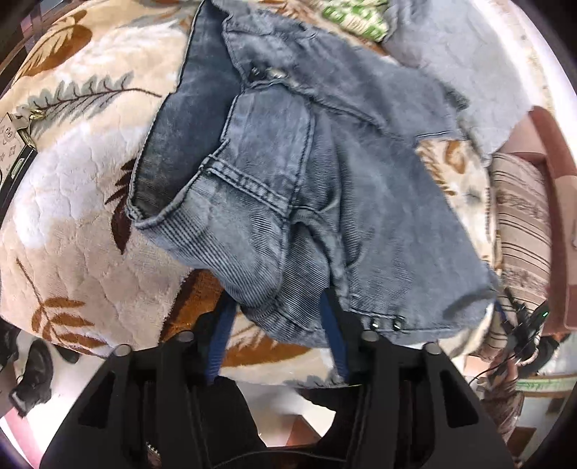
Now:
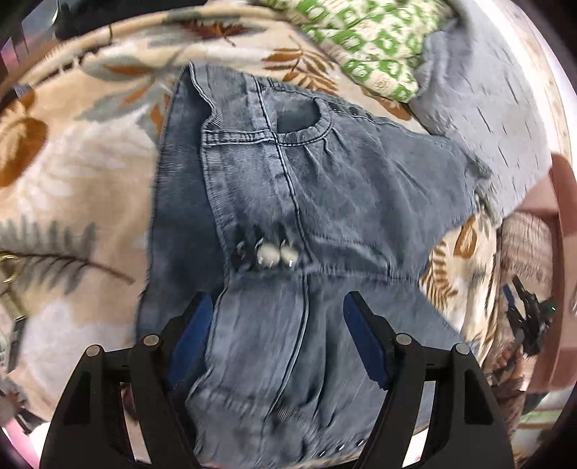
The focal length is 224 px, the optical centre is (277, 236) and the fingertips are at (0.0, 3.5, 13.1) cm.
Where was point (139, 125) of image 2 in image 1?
[170, 28]
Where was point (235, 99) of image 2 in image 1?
[243, 16]
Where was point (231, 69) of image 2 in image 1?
[238, 1]
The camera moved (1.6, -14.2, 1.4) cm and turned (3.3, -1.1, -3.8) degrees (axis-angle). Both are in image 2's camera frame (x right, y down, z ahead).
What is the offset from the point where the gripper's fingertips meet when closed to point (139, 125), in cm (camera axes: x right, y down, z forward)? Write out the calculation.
In image 1: (170, 28)
Lens distortion: too large to triangulate
Estimated depth ≈ 14.8 cm
Right of the camera ≈ -11.9 cm
Down from the camera ≈ -9.7 cm
Offset = (right, down, depth) − fingertips = (-11.9, -9.7, 14.8) − (0.0, 3.5, 13.1) = (-11.9, -13.2, 1.7) cm
If I closed now, would that point be between the fingertips? no
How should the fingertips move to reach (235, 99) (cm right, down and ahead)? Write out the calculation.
In image 1: (243, 16)
Lens distortion: too large to triangulate
Estimated depth ≈ 16.9 cm
Right of the camera ≈ -3.7 cm
Down from the camera ≈ -12.1 cm
Offset = (right, down, depth) − fingertips = (-3.7, -12.1, 16.9) − (0.0, 3.5, 13.1) = (-3.7, -15.6, 3.8) cm
If I closed now, would that point be between the fingertips? no
